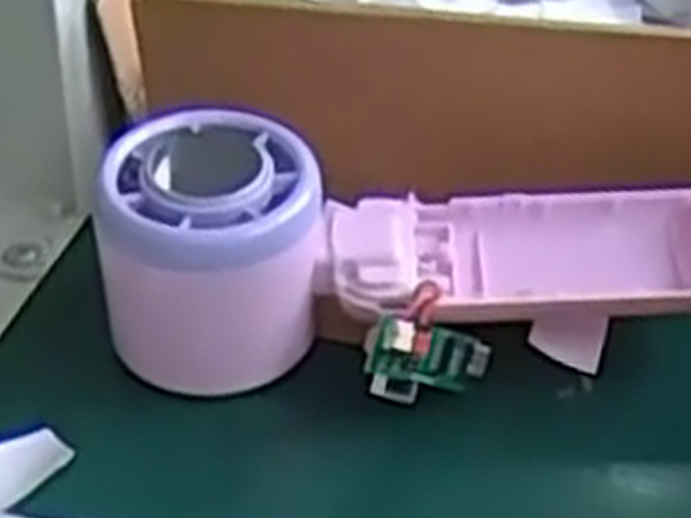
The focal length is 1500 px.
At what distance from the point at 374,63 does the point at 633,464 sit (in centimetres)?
13.1

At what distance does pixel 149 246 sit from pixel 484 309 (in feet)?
0.282

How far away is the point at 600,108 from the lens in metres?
0.417

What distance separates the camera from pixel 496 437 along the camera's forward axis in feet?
1.280

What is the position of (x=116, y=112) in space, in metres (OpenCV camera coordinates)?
(-0.067, -0.043, 0.449)

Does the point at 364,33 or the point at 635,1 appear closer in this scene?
the point at 364,33

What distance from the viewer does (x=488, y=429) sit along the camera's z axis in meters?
0.390

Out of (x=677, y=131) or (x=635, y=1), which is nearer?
(x=677, y=131)

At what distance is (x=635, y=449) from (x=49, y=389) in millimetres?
152

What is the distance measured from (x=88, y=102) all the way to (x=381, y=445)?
0.134 meters

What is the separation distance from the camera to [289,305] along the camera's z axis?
1.278 ft

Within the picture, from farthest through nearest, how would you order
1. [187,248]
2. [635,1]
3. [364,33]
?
[635,1]
[364,33]
[187,248]

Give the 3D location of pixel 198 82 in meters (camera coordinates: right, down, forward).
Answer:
(-0.043, -0.052, 0.441)

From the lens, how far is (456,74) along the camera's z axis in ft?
1.363

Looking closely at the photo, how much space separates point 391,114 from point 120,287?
0.312 feet

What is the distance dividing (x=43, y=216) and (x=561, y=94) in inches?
6.25

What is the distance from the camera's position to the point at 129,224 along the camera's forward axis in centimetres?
37.2

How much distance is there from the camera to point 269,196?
0.381 meters

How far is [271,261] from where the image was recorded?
37.7 centimetres

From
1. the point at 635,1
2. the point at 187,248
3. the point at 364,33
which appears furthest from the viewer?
the point at 635,1

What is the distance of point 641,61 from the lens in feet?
1.335

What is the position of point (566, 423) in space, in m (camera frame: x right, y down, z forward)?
(0.058, 0.043, 0.393)

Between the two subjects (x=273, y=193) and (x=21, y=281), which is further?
(x=21, y=281)
